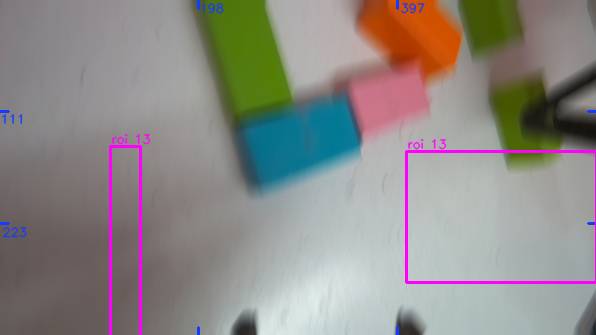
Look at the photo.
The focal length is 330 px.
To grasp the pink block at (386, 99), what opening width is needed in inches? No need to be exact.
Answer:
1 in.
